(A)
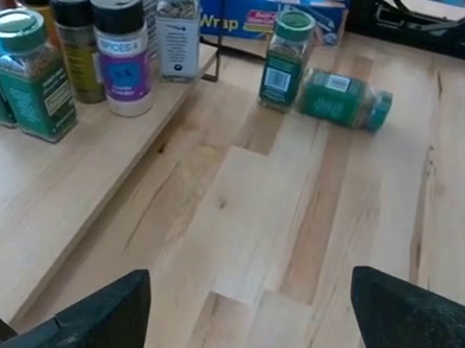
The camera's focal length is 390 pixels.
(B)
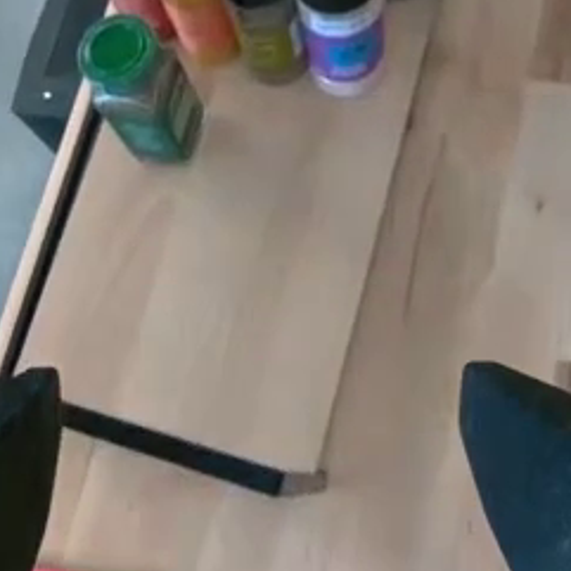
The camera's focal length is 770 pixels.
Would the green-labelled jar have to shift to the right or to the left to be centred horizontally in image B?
right
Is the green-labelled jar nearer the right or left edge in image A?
right
